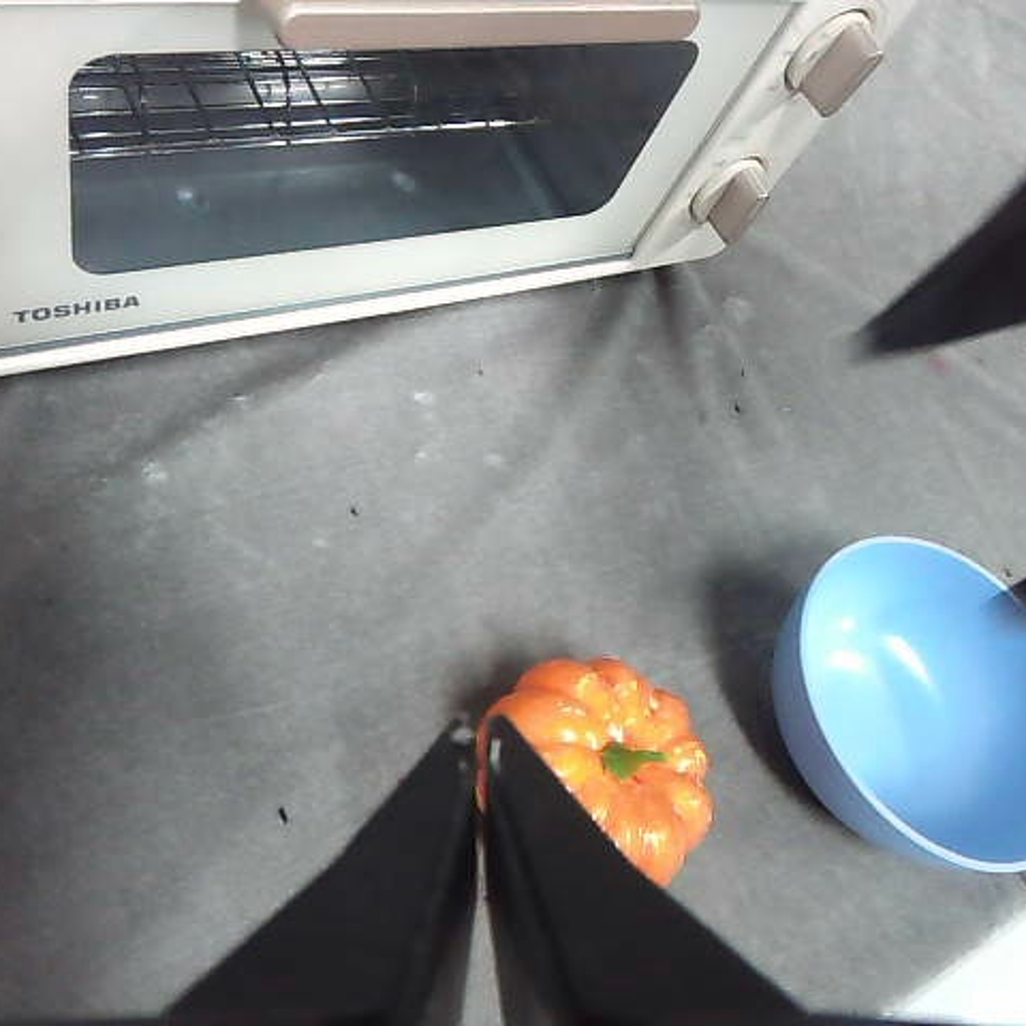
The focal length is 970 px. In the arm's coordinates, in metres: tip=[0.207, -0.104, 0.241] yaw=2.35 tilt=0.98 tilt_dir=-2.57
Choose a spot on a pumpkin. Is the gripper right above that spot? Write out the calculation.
Pumpkin: at (616, 762)
Where the gripper would land: (284, 974)
Offset right in the picture ≈ 0.093 m
Offset up in the picture ≈ 0.057 m
Picture right, in the arm's axes = (cos(yaw), sin(yaw)) = (cos(2.35), sin(2.35)) = (-0.703, 0.711)
Picture up, in the arm's axes = (-sin(yaw), cos(yaw)) = (-0.711, -0.703)
Move = offset right * picture right + offset up * picture up = 0.093 * (-0.703, 0.711) + 0.057 * (-0.711, -0.703) = (-0.106, 0.026) m
New position = tip + move = (0.207, -0.104) + (-0.106, 0.026) = (0.101, -0.078) m
Length of the move = sqrt((-0.106)^2 + 0.026^2) = 0.109 m
Lined up (within 0.02 m)? 0.109 >= 0.02, so no
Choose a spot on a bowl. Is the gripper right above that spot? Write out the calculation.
Bowl: at (937, 732)
Where the gripper would land: (284, 974)
Offset right in the picture ≈ 0.279 m
Offset up in the picture ≈ 0.109 m
Picture right, in the arm's axes = (cos(yaw), sin(yaw)) = (cos(2.35), sin(2.35)) = (-0.703, 0.711)
Picture up, in the arm's axes = (-sin(yaw), cos(yaw)) = (-0.711, -0.703)
Move = offset right * picture right + offset up * picture up = 0.279 * (-0.703, 0.711) + 0.109 * (-0.711, -0.703) = (-0.274, 0.122) m
New position = tip + move = (0.207, -0.104) + (-0.274, 0.122) = (-0.067, 0.018) m
Length of the move = sqrt((-0.274)^2 + 0.122^2) = 0.300 m
Lined up (within 0.02 m)? 0.300 >= 0.02, so no
